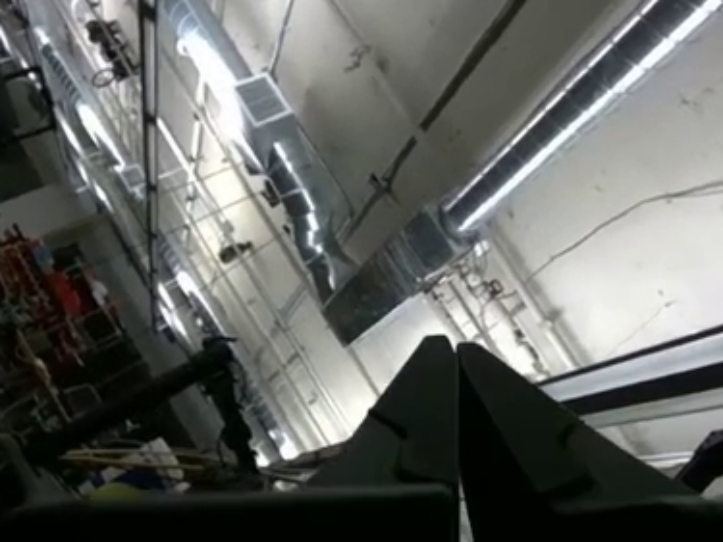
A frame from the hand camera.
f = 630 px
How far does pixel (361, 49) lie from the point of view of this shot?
289.3 centimeters.
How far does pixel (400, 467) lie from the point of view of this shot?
6.3 centimeters.
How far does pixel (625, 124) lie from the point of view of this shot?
209.5 centimeters.
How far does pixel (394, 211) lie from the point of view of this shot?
331.9 centimeters.
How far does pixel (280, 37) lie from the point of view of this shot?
336.9 centimeters.
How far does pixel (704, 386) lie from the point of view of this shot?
163.5 centimeters.
